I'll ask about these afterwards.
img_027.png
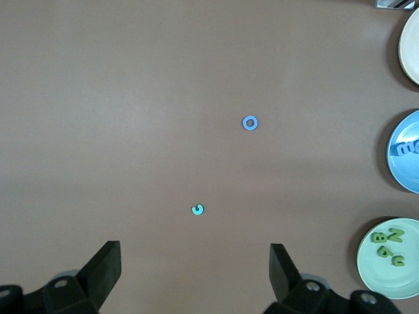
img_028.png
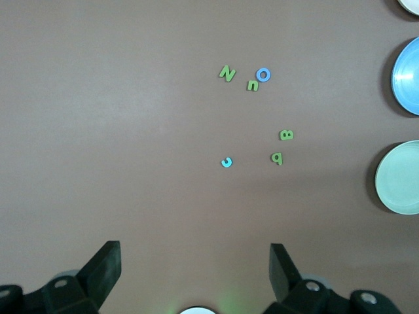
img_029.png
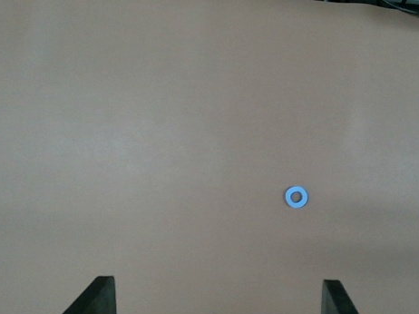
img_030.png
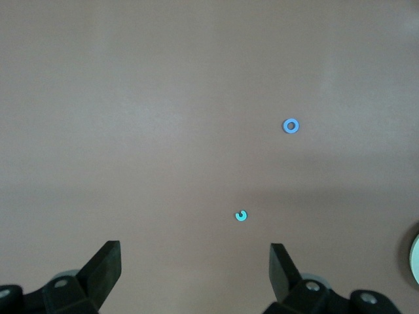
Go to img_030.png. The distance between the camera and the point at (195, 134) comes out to five hundred eighty-six millimetres.
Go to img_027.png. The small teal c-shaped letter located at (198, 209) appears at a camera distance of six hundred one millimetres.
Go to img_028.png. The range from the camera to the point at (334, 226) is six hundred ninety millimetres.
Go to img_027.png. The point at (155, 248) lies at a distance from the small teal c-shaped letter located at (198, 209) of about one hundred forty-one millimetres.
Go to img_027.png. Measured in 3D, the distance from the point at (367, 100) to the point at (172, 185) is four hundred eighty-nine millimetres.
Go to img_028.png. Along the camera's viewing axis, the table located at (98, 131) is six hundred thirty-seven millimetres out.
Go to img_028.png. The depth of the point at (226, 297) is seven hundred thirteen millimetres.
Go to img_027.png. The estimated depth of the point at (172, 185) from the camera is five hundred ninety-six millimetres.
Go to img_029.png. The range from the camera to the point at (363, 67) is five hundred thirty-one millimetres.
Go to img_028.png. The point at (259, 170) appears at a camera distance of six hundred sixty-two millimetres.
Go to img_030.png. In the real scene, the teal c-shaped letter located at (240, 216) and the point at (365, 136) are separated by three hundred thirty-five millimetres, point to point.
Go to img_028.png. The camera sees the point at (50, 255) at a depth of six hundred eighty-three millimetres.
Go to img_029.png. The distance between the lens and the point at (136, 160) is five hundred fifty-seven millimetres.
